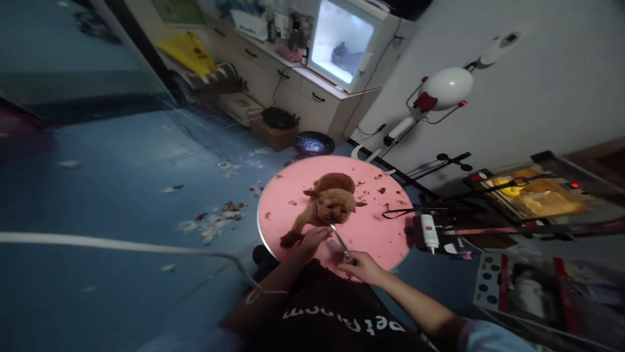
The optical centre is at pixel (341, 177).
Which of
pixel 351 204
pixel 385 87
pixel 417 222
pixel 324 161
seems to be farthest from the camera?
pixel 385 87

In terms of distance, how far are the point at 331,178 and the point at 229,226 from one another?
1.224 m

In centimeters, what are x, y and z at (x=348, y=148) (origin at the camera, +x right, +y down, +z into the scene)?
(8.7, -46.7, 189.4)

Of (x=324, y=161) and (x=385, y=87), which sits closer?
(x=324, y=161)

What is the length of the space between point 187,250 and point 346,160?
1495mm

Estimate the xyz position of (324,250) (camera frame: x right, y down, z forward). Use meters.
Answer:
(-0.062, 0.357, 0.564)

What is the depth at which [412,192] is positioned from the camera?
1.925 metres

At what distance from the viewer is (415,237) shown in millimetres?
638

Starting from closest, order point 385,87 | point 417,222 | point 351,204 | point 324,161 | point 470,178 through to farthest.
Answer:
point 351,204 < point 417,222 < point 324,161 < point 470,178 < point 385,87

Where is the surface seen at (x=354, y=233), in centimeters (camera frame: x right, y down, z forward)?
(5.4, 30.4, 62.3)

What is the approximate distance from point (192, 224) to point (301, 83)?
5.498ft

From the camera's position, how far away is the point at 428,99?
0.805 metres

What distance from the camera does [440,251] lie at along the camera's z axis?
22.51 inches

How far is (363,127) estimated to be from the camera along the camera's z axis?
5.775ft

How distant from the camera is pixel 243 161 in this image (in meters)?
1.544

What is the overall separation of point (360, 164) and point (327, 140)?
512 mm

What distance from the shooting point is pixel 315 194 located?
1.573 feet

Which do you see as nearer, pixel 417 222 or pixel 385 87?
pixel 417 222

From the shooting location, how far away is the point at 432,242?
0.567 metres

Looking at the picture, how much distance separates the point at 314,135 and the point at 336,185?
87.9 cm

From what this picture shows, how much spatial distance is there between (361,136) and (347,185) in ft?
4.719

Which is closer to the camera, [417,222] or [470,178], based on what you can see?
[417,222]

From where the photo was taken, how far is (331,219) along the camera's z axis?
415 mm
